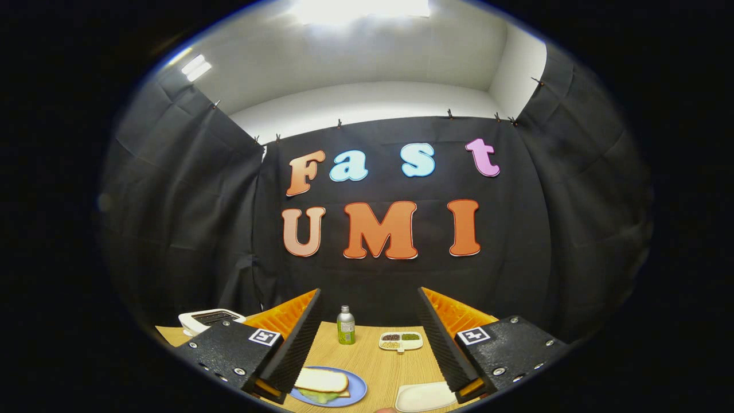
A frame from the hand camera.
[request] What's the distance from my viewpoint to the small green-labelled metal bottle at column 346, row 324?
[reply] about 54.8 centimeters
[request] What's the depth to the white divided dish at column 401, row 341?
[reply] about 54.5 centimeters
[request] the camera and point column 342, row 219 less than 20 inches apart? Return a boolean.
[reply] false
